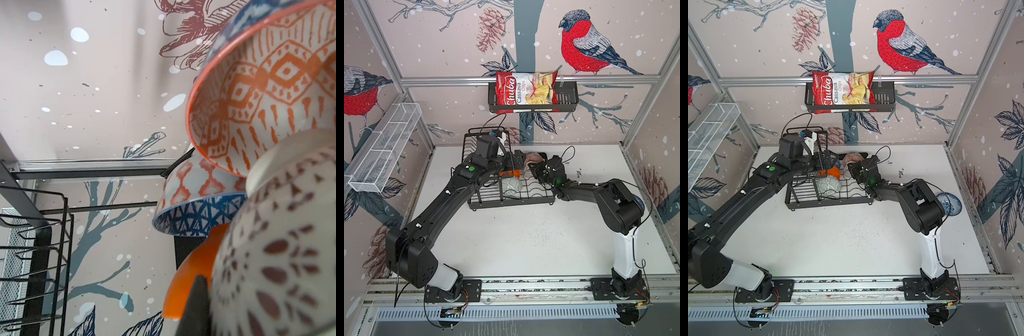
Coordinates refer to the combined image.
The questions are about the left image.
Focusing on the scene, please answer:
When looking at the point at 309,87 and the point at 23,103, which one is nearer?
the point at 309,87

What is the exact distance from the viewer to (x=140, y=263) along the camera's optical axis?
68.5cm

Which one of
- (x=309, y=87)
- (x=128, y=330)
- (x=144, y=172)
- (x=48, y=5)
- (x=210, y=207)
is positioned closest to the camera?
(x=309, y=87)

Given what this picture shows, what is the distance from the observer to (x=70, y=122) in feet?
1.84

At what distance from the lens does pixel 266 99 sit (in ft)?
0.50

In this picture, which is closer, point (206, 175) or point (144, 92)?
point (206, 175)

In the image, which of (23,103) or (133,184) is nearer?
(23,103)

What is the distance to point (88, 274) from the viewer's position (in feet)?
2.18

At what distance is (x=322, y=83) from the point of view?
13.8 cm

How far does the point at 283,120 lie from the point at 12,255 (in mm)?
628

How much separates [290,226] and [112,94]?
46.3 cm

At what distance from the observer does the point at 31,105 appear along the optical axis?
19.87 inches

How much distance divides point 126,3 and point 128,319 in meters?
0.60

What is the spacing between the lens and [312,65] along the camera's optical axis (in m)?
0.13

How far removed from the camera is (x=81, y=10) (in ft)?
1.09

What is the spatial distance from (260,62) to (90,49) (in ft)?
1.05

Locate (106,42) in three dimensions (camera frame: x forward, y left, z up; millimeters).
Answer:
(378, 85, 169)

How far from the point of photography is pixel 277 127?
156mm

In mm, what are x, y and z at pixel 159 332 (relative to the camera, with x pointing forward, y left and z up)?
(644, 10, -349)

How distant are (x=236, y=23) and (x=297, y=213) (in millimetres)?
63

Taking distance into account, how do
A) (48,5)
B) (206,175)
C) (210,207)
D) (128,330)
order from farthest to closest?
(128,330) > (48,5) > (210,207) > (206,175)

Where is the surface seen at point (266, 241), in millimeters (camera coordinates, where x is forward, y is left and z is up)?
(59, -23, -16)

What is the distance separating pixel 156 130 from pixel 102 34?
0.853 ft
